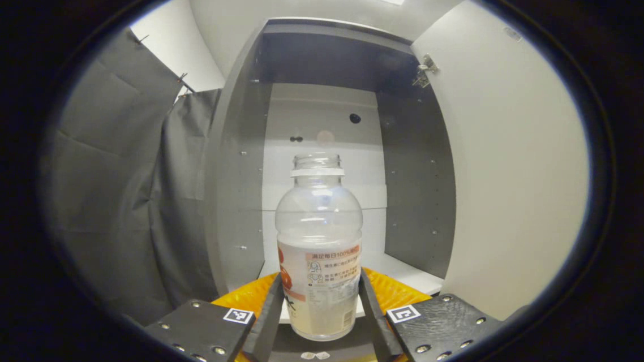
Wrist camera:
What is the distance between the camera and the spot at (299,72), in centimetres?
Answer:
Around 47.3 centimetres.
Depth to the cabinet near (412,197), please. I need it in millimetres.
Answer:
Roughly 410 millimetres.
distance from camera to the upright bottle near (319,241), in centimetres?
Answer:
The upright bottle near (319,241) sits about 10.1 centimetres away.
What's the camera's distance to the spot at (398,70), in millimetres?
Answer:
408 millimetres, roughly.
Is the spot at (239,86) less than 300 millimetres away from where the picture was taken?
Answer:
Yep.
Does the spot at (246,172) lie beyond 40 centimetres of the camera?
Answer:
Nope.
